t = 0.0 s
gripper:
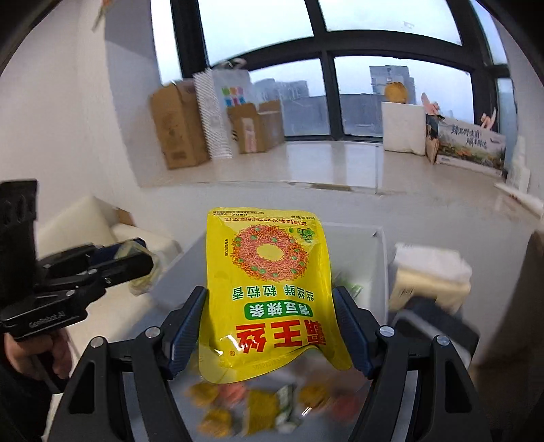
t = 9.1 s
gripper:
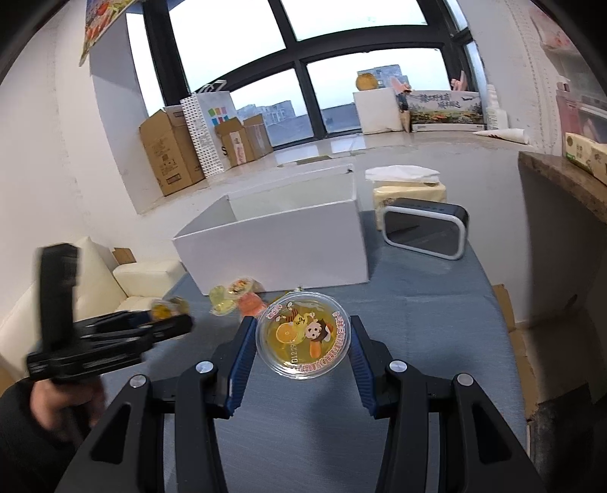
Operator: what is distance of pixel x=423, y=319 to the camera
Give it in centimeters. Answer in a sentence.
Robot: The distance between the lens and pixel x=423, y=319 is 22.7 cm.
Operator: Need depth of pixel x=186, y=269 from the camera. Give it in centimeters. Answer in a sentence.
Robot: The distance between the lens and pixel x=186, y=269 is 93.8 cm.
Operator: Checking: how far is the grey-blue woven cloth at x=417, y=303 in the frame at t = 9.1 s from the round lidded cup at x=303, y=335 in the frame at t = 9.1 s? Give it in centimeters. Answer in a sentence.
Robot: Going straight from the grey-blue woven cloth at x=417, y=303 in the frame at t = 9.1 s to the round lidded cup at x=303, y=335 in the frame at t = 9.1 s covers 19.8 cm.
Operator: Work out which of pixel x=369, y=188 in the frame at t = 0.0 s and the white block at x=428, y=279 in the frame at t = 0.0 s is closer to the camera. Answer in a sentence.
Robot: Between pixel x=369, y=188 in the frame at t = 0.0 s and the white block at x=428, y=279 in the frame at t = 0.0 s, the lens is nearest to the white block at x=428, y=279 in the frame at t = 0.0 s.
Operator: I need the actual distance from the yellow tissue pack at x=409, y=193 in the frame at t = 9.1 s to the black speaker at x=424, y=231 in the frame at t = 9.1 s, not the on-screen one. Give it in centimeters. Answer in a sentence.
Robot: Going straight from the yellow tissue pack at x=409, y=193 in the frame at t = 9.1 s to the black speaker at x=424, y=231 in the frame at t = 9.1 s covers 8.5 cm.
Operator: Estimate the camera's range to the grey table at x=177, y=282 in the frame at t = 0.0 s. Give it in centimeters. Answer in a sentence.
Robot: The grey table at x=177, y=282 in the frame at t = 0.0 s appears at a camera distance of 29.2 cm.
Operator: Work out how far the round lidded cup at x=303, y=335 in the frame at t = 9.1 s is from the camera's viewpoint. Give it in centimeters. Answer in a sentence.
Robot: The estimated depth of the round lidded cup at x=303, y=335 in the frame at t = 9.1 s from the camera is 10.7 cm.
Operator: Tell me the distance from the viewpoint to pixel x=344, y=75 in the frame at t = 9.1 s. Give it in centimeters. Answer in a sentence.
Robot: Pixel x=344, y=75 in the frame at t = 9.1 s has a depth from the camera of 79.4 cm.
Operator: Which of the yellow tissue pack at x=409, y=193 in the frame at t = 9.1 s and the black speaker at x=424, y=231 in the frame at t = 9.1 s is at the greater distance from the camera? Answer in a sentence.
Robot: Between the black speaker at x=424, y=231 in the frame at t = 9.1 s and the yellow tissue pack at x=409, y=193 in the frame at t = 9.1 s, the one that lies farther from the camera is the yellow tissue pack.
